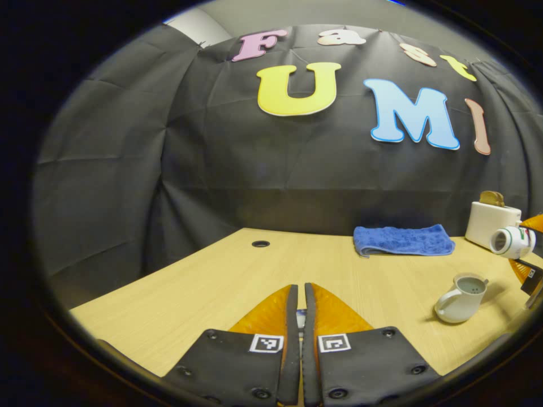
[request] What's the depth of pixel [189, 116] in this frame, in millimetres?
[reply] Estimated at 697 mm.
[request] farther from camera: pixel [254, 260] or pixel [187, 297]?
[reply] The farther one is pixel [254, 260].
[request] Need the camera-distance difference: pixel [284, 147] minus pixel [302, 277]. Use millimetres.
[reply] Looks like 271 mm.
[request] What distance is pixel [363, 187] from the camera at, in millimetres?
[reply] I'd estimate 560 mm.
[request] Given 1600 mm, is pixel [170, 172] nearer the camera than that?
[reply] Yes.
